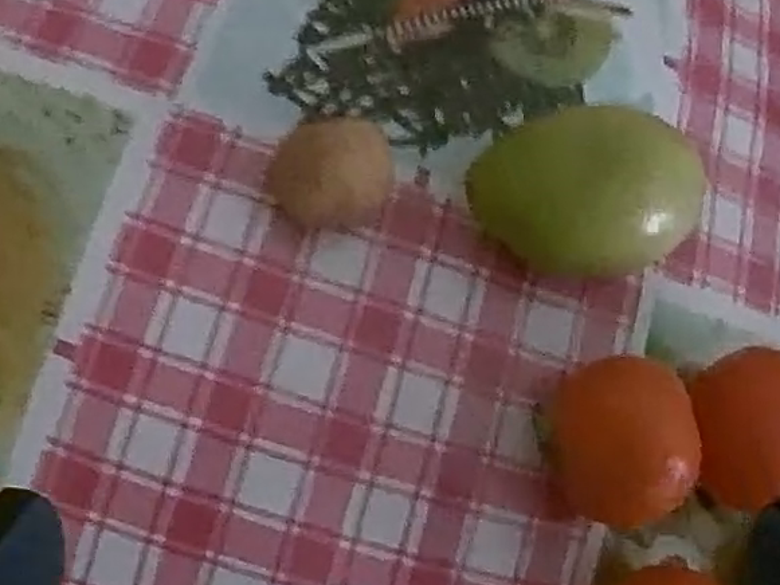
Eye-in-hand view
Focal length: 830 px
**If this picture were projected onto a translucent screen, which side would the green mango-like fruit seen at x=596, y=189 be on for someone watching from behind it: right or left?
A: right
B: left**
B

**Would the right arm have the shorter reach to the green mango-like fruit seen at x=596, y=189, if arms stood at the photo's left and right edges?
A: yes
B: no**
A

